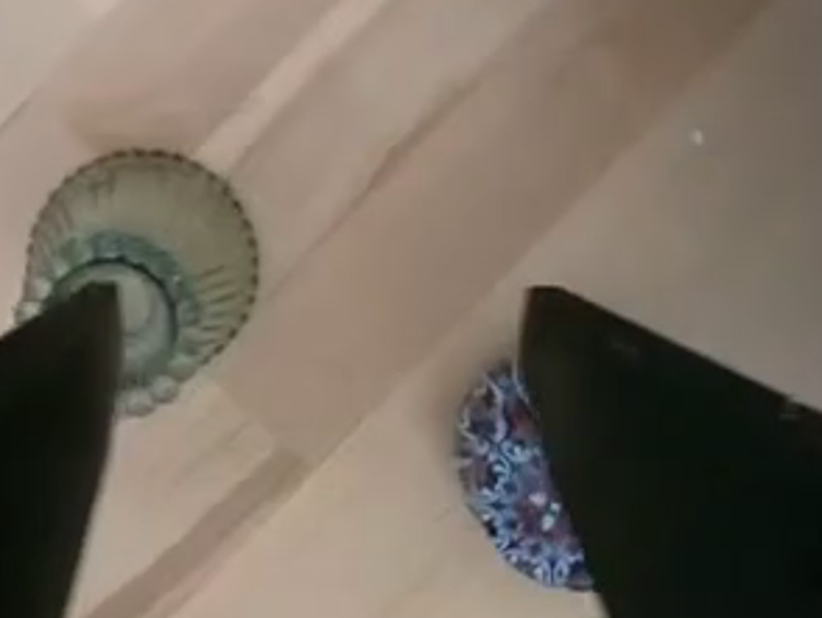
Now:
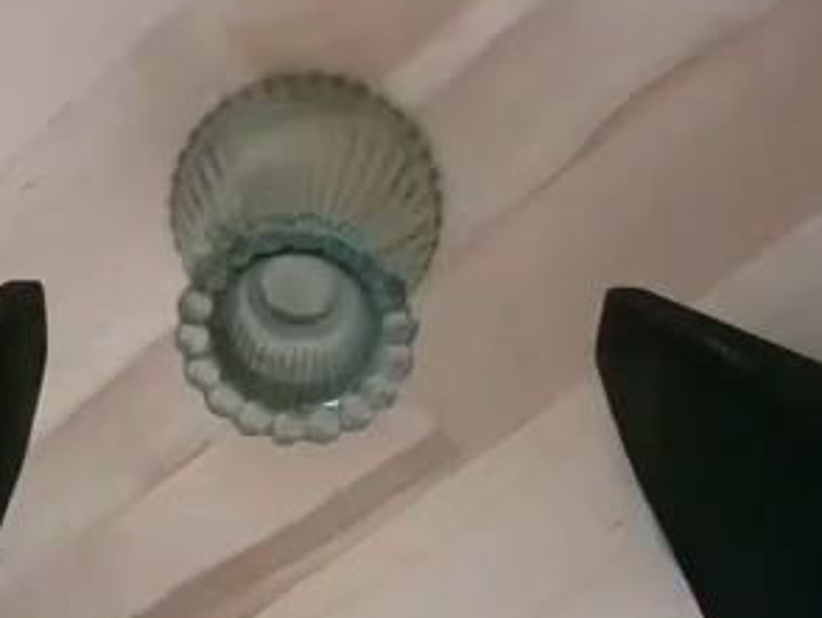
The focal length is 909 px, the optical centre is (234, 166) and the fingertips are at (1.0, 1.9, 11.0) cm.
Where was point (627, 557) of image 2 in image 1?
[454, 547]
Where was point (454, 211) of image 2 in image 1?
[266, 255]
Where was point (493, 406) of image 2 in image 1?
[326, 419]
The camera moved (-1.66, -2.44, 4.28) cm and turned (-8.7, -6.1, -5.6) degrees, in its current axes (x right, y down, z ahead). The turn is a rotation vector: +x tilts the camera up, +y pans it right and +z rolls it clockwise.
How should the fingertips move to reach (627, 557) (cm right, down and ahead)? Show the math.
Same point in image 1: (454, 547)
Lens distortion: small
With the camera's turn undone = (454, 547) rotated by (8.7, 6.1, 5.6) degrees = (514, 425)
Disparity in y = 425 − 557 = -132 px
Pixels from centre = 425 − 166 = 259 px
Depth = (focal length × move down − pixels from centre × move ahead) ÷ disparity = (909 × (-2.44) − 259 × 4.28) ÷ (-132) = (-2217.96 − 1108.52) ÷ (-132) = -3326.48 ÷ (-132) = 25.2 cm
Right of the camera ≈ 11.0 cm
Down from the camera ≈ 11.0 cm
Offset = (right, down, depth) − fingertips = (11.0, 11.0, 25.2) − (1.0, 1.9, 11.0) = (10.0, 9.1, 14.2) cm
If I closed now, would that point be between the fingertips? no
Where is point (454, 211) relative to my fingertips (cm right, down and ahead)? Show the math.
Same point in image 1: (266, 255)
Lens distortion: small
With the camera's turn undone = (266, 255) rotated by (8.7, 6.1, 5.6) degrees = (361, 124)
Disparity in x = 361 − 454 = -93 px
Pixels from centre = 361 − 234 = 127 px
Depth = (focal length × move right − pixels from centre × move ahead) ÷ disparity = (909 × (-1.66) − 127 × 4.28) ÷ (-93) = (-1508.94 − 543.56) ÷ (-93) = -2052.5 ÷ (-93) = 22.1 cm
Right of the camera = (x − centre x) × depth ÷ focal length = (454 − 234) × 22.1 ÷ 909 = 5.3 cm
Down from the camera = (y − centre y) × depth ÷ focal length = (211 − 166) × 22.1 ÷ 909 = 1.1 cm
Offset = (right, down, depth) − fingertips = (5.3, 1.1, 22.1) − (1.0, 1.9, 11.0) = (4.3, -0.8, 11.1) cm
If I closed now, would that point be between the fingertips? no
